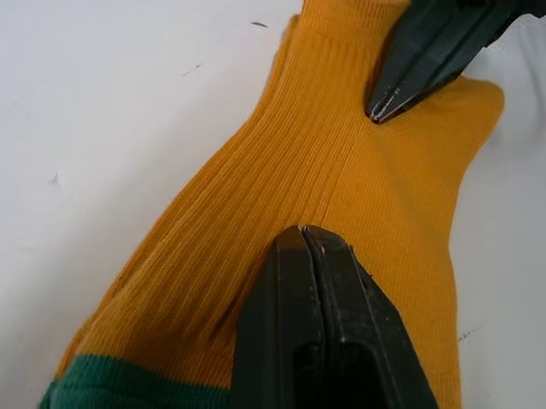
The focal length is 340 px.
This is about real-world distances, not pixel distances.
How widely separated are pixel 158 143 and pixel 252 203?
3.6 cm

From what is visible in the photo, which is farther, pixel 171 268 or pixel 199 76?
pixel 199 76

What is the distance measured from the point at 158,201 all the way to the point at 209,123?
1.31 inches

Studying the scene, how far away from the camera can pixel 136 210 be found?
3.67 inches

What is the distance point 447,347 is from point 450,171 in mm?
64

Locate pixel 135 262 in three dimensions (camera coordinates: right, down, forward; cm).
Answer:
(-3.4, 1.5, 8.4)

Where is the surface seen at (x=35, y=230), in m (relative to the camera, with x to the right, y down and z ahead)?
(-0.062, 0.007, 0.087)

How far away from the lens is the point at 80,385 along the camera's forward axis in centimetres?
6.3

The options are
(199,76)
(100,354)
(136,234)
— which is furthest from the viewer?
(199,76)

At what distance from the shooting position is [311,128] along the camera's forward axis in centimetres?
11.8

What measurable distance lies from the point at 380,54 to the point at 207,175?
0.097 meters

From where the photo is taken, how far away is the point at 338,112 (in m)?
0.125

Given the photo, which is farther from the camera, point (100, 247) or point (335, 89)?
point (335, 89)

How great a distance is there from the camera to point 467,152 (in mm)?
133

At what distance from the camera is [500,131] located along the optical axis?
0.489ft

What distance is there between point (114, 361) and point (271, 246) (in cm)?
4.2

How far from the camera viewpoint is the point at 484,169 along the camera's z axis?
0.135 m

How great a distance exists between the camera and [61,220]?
0.090 meters

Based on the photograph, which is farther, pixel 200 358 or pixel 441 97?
pixel 441 97

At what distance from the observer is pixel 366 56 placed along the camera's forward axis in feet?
0.462

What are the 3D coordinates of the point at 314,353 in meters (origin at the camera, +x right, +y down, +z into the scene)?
(0.007, 0.025, 0.057)

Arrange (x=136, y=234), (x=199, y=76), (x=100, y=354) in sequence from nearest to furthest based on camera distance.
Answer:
(x=100, y=354), (x=136, y=234), (x=199, y=76)

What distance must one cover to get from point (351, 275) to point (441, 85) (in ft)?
0.334
